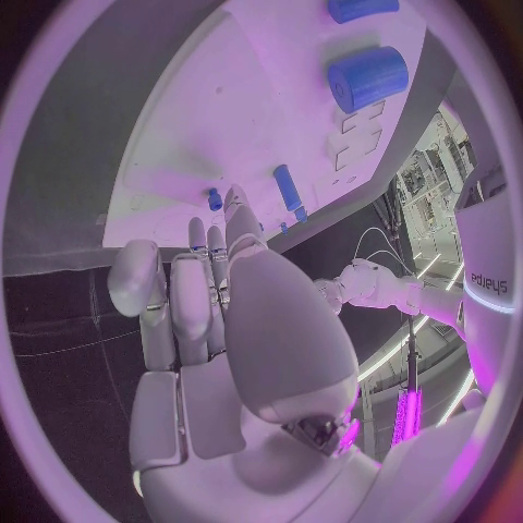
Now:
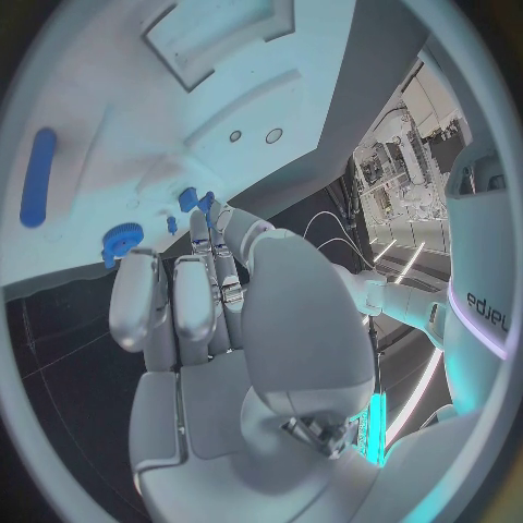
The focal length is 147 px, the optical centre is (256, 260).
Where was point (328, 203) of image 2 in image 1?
[374, 217]
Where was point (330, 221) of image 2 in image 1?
[377, 235]
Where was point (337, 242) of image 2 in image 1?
[382, 254]
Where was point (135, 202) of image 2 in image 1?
[271, 211]
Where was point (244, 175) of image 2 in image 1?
[326, 200]
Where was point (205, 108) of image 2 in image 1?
[328, 170]
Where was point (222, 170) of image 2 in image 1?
[319, 197]
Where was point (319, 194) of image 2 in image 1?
[367, 209]
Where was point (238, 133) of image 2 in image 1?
[335, 180]
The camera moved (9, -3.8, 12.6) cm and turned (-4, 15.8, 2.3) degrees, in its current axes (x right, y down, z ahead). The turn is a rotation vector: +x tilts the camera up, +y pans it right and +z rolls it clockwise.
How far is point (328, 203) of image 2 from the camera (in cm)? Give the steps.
Match in image 1: (374, 217)
Lens distortion: too large to triangulate
Depth by eye ≈ 62.1 cm
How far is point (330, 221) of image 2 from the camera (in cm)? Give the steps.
Match in image 1: (377, 235)
Lens distortion: too large to triangulate
Depth by eye ≈ 62.3 cm
